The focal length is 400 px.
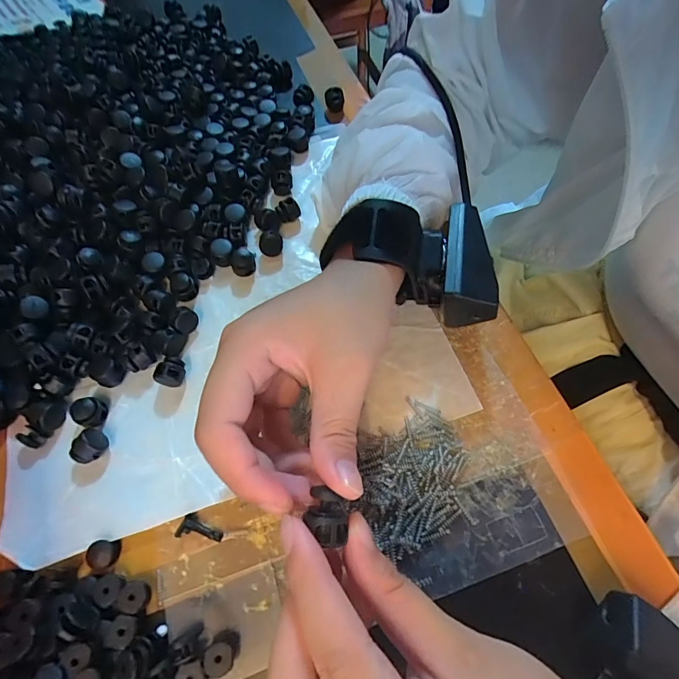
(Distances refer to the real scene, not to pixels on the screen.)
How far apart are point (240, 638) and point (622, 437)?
1.034ft

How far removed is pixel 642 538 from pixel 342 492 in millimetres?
171

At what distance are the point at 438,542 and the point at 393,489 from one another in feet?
0.116

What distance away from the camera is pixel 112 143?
1.031 feet

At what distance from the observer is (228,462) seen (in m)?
0.148

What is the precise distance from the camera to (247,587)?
0.203 m

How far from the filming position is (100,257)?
26.8 centimetres

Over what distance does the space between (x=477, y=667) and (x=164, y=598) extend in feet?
0.498

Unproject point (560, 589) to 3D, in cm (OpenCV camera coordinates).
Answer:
(11.0, 12.4, 19.8)

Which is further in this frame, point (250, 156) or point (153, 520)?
point (250, 156)

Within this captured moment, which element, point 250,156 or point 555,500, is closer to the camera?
point 555,500

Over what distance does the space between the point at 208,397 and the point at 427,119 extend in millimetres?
227

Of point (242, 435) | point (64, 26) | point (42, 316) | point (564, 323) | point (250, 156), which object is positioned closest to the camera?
point (242, 435)

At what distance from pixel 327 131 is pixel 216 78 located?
119mm

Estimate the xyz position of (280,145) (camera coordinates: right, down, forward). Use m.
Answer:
(-0.048, -0.159, 0.327)

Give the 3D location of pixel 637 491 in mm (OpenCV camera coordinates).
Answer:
(240, 122, 321)

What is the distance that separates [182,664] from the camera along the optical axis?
18.1 centimetres

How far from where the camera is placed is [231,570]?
8.12 inches

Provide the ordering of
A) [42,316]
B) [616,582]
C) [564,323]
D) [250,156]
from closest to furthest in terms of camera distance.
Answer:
[616,582] → [42,316] → [250,156] → [564,323]

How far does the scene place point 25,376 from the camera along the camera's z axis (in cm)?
24.3

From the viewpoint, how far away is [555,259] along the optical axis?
1.022 feet

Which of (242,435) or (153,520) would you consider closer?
(242,435)

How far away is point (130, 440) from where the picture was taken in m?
0.238
